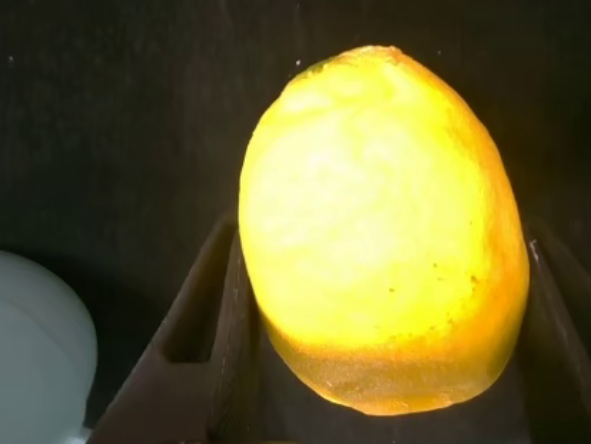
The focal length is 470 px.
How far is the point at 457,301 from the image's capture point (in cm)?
8.7

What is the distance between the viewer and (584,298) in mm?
93

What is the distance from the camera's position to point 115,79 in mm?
114

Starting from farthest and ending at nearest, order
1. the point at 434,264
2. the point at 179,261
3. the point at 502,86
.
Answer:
the point at 179,261 > the point at 502,86 > the point at 434,264

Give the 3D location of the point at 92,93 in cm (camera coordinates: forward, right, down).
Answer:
(11.7, -4.8, -3.0)

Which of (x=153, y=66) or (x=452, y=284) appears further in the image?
(x=153, y=66)

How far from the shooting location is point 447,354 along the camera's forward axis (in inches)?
3.58

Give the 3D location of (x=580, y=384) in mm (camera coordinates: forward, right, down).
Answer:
(79, 53, 30)

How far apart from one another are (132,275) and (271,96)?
0.221ft

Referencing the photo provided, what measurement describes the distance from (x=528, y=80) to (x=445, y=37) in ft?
0.075

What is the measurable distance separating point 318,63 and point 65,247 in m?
0.088

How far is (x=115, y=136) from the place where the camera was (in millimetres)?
121

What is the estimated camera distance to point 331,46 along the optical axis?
0.351 feet

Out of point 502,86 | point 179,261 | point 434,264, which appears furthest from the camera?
point 179,261

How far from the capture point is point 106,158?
0.124 meters

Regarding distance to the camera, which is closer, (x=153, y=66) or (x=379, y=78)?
(x=379, y=78)

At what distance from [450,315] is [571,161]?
6.0 centimetres

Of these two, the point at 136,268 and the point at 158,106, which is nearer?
the point at 158,106

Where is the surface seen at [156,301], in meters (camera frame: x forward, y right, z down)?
(0.144, -0.041, 0.024)

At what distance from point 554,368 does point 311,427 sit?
0.098 meters

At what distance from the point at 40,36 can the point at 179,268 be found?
6.5cm

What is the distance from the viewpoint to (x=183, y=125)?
0.118 m

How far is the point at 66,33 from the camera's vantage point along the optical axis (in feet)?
0.362
